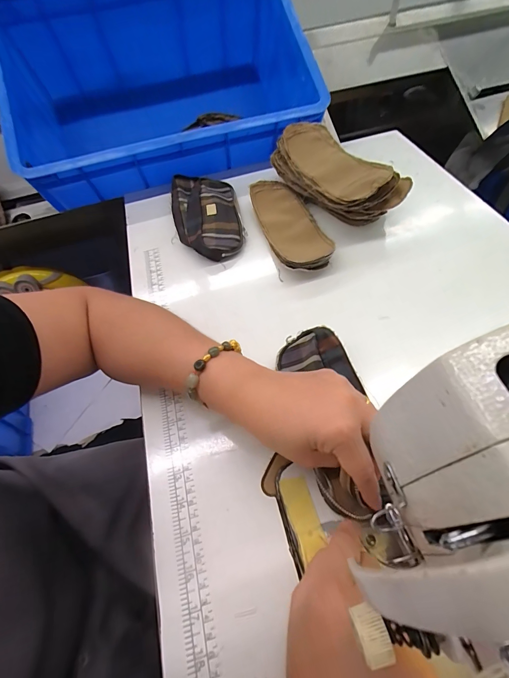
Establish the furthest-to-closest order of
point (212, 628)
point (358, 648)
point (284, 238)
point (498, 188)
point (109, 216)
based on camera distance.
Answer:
point (498, 188), point (109, 216), point (284, 238), point (212, 628), point (358, 648)

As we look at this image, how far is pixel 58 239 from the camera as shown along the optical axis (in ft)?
1.964

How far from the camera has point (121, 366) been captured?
1.021 feet

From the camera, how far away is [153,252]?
0.467 metres

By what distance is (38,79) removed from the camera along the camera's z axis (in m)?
0.620

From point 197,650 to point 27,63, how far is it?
927 millimetres

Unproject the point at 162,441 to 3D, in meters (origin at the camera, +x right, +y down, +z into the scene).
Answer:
(-0.092, 0.102, 0.312)

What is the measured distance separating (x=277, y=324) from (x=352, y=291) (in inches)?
4.15

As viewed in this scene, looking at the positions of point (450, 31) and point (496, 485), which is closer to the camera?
point (496, 485)

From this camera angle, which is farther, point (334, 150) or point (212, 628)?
point (334, 150)

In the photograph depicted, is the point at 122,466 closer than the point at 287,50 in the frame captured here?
Yes

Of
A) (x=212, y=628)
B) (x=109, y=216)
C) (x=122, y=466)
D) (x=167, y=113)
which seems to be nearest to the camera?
(x=212, y=628)

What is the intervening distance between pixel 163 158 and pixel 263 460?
509mm

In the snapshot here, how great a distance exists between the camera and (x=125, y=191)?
55.8cm

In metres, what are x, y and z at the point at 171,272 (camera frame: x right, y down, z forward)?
(-0.120, -0.097, 0.452)

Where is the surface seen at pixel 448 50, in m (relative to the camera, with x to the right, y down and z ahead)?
(0.512, -0.763, 0.820)

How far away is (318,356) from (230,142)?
1.430 ft

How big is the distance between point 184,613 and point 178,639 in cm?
1.5

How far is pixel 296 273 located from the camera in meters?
0.409

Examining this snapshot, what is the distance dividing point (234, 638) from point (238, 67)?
3.336 ft

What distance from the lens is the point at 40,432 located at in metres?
0.702

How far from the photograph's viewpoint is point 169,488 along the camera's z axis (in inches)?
11.28

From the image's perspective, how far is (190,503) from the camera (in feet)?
0.913
